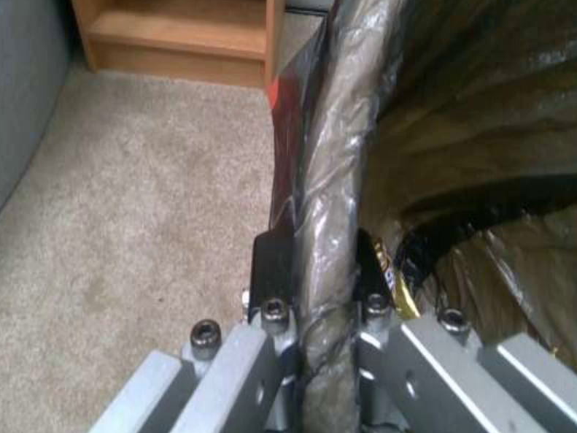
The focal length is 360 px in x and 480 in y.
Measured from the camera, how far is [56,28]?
625 mm

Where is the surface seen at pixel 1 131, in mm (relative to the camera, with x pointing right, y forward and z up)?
(-416, 502, 92)

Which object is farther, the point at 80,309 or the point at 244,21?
the point at 244,21

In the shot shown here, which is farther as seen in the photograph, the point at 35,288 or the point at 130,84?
the point at 130,84

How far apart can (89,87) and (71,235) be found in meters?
0.29

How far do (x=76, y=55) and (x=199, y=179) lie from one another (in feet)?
1.30

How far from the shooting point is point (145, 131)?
2.112 feet

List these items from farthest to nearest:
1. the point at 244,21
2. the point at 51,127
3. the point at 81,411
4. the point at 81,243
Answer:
the point at 244,21 → the point at 51,127 → the point at 81,243 → the point at 81,411

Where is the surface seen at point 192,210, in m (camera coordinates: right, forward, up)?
(-0.148, 0.554, 0.007)

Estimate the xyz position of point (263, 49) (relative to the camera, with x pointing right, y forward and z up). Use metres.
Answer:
(-0.049, 0.708, 0.247)

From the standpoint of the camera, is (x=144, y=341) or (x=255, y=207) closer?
(x=144, y=341)

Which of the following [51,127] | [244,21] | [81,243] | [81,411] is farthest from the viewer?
[244,21]

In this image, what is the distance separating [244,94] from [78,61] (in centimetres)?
35.4

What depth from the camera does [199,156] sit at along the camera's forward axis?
623 mm

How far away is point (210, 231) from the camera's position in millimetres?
535

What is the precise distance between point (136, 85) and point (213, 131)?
0.19m

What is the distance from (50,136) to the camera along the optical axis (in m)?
0.60

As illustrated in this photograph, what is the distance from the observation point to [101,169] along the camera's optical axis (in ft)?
1.90

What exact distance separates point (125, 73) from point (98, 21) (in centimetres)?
9.2

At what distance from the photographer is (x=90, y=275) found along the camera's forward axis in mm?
473

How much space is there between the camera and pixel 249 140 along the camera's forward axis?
0.66 meters

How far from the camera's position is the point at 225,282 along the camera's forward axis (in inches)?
19.29

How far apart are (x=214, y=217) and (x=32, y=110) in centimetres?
32.9
